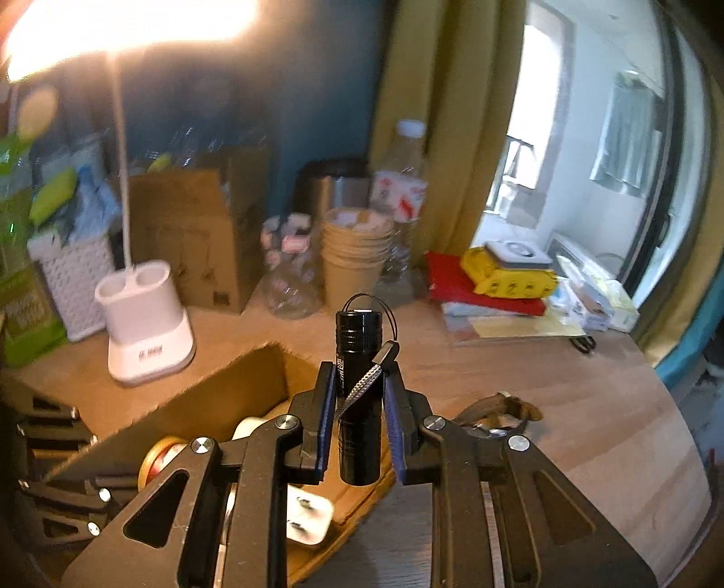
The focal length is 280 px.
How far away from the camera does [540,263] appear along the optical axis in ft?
1.03

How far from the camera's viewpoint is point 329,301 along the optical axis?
0.32m

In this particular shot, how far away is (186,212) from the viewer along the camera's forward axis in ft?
0.76

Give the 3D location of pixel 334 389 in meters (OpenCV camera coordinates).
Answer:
(-0.009, 0.036, 0.104)

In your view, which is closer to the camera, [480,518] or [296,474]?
[480,518]

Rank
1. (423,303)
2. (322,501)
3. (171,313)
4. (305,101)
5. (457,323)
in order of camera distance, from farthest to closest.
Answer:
(423,303)
(457,323)
(305,101)
(171,313)
(322,501)

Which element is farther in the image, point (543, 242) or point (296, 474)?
point (543, 242)

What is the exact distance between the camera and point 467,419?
0.645ft

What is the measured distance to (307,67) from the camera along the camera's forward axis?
9.53 inches

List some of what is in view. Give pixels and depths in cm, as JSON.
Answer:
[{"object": "black flashlight", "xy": [358, 398], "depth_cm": 10.9}]

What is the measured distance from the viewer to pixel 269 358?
0.628 ft

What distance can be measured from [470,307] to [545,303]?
134mm

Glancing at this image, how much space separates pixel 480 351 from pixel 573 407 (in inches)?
5.52

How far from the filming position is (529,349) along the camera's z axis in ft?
1.01

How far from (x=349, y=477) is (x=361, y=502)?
78 mm

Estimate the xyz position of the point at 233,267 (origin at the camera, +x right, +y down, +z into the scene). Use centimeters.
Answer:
(-13.0, -3.0, 27.2)

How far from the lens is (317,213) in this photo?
1.055 ft

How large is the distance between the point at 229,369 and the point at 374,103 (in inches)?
12.87
